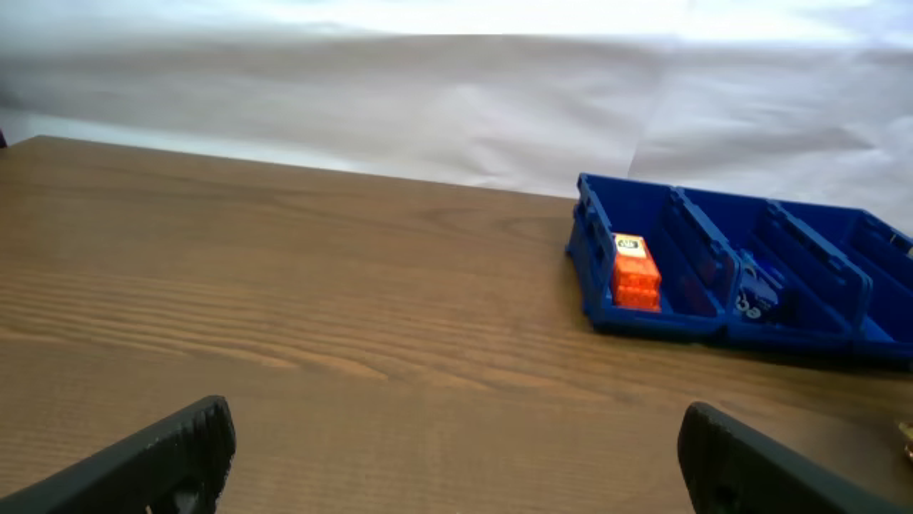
How far forward along the tool axis does the orange pack seen at <635, 273> sit relative to the gripper's fingertips?
It's 28.6 cm.

Work out how far left or right the orange pack seen at <635, 273> is from the claw.
Something like 14.3 cm to the right.

